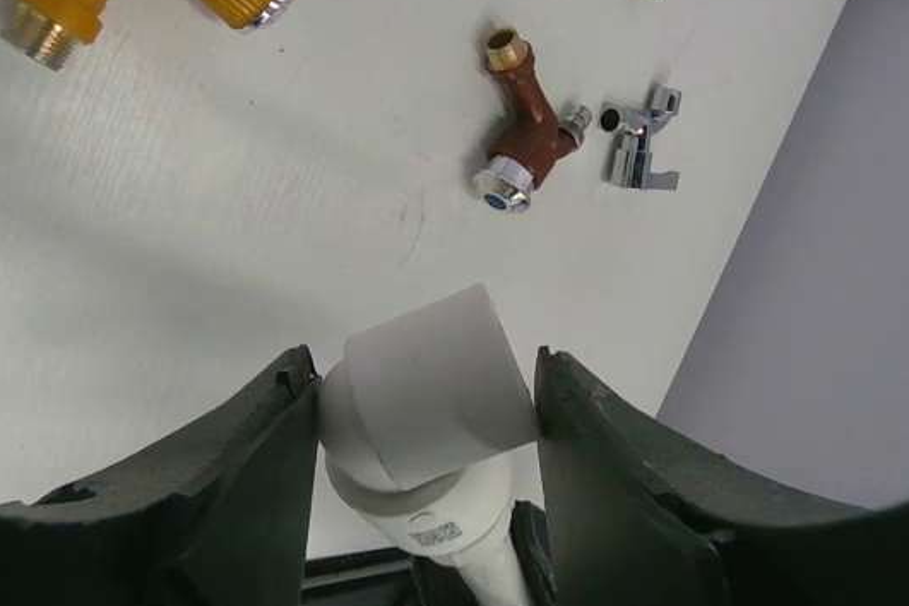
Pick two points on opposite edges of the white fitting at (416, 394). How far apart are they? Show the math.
Real span ~ 3.2 cm
Endpoints: (387, 323), (448, 472)
Apparent span = sqrt((448 - 387)**2 + (472 - 323)**2) = 161 px
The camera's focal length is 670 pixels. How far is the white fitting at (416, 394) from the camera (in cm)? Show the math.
Depth = focal length * real span / apparent span = 670 * 3.2 / 161 = 13.3 cm
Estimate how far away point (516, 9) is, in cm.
38.9
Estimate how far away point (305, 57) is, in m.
0.308
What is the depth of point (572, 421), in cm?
10.2
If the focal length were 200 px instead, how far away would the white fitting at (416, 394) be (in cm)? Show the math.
Depth = focal length * real span / apparent span = 200 * 3.2 / 161 = 4.0 cm
